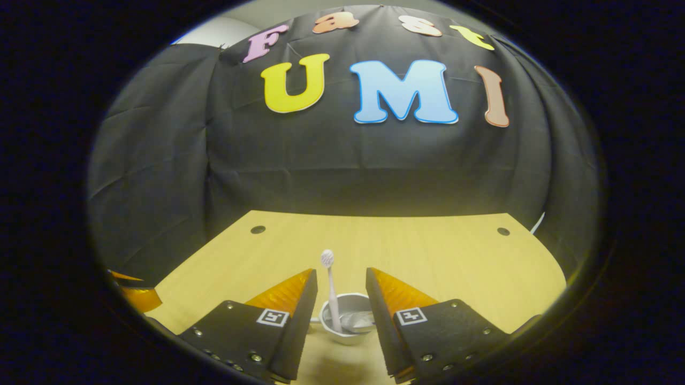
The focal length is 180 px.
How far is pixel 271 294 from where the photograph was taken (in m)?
0.091

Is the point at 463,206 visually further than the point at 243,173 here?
No

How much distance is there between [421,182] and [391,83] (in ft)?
1.328

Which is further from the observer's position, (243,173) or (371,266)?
(243,173)

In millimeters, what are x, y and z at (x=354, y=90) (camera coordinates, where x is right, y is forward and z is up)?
(41, 495, 425)

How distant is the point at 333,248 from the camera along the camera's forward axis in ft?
1.501

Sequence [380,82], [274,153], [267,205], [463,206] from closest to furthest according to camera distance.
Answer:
[380,82], [463,206], [274,153], [267,205]

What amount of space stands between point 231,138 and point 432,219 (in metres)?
0.985

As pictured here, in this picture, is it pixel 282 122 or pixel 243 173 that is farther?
pixel 243 173

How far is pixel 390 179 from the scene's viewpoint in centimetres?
58.0

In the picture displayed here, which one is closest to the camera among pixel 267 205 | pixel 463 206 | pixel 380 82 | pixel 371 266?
pixel 371 266

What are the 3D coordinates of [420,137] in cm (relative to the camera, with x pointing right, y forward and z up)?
(25.5, 49.5, 22.4)

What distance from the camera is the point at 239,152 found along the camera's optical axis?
699 millimetres

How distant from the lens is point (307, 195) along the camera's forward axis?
2.255ft

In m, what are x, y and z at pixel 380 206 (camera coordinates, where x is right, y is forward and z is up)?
(0.141, 0.626, -0.038)

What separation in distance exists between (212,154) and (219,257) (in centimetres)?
71.9

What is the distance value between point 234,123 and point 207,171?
1.317ft

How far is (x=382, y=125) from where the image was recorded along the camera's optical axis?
51.9 cm

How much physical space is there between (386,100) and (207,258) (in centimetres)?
80.6

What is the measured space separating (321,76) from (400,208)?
0.646 meters

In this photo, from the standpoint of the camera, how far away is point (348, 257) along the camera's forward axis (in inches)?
16.47

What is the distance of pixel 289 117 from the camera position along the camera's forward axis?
23.30 inches

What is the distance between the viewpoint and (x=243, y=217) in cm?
65.5
